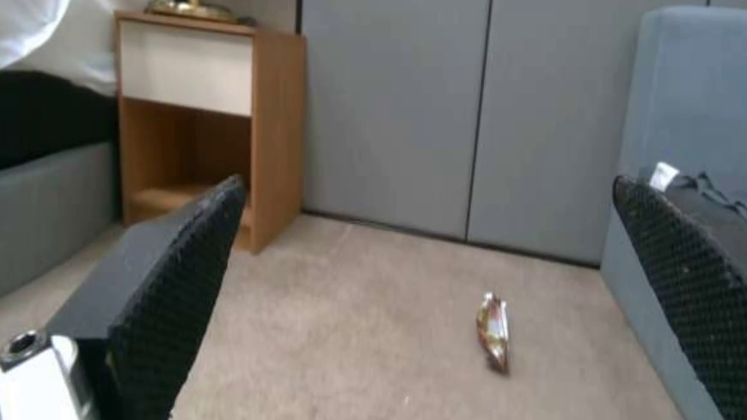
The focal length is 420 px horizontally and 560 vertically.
the brown wrapper width estimate (millimetres): 64
